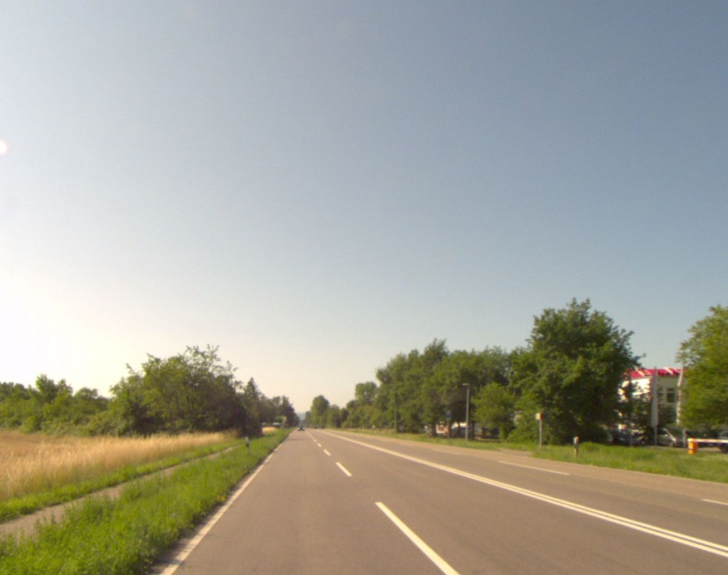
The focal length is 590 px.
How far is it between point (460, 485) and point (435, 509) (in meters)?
3.95

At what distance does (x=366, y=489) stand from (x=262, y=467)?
887cm

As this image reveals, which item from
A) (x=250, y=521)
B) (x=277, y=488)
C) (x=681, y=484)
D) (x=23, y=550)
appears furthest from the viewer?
(x=681, y=484)

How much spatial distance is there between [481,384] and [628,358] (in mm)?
23954

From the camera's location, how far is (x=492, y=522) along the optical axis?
9.16 metres

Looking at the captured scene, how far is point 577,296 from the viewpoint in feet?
149

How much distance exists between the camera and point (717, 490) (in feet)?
48.8

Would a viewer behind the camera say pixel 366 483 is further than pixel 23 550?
Yes

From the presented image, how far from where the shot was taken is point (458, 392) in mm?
66226

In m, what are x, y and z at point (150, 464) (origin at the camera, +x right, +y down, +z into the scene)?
(-8.79, 7.10, 22.44)

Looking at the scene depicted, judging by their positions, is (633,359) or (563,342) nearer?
(633,359)

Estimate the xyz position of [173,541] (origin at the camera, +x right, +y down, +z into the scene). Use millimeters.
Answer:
(-2544, 3314, 7107)

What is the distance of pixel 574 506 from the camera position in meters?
10.9

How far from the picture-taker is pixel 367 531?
8.45 metres

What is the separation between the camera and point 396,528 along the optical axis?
28.5 ft

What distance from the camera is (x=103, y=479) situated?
1489cm

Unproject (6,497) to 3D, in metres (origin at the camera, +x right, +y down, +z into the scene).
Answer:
(-7.93, 4.51, 11.58)

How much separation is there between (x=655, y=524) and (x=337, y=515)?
16.5ft

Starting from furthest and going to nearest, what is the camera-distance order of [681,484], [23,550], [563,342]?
[563,342]
[681,484]
[23,550]

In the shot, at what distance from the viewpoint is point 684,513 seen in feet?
34.1

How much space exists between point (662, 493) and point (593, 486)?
5.71 ft

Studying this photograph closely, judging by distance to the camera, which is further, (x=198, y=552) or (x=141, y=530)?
(x=198, y=552)

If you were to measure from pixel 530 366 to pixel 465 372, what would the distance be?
20.9 metres
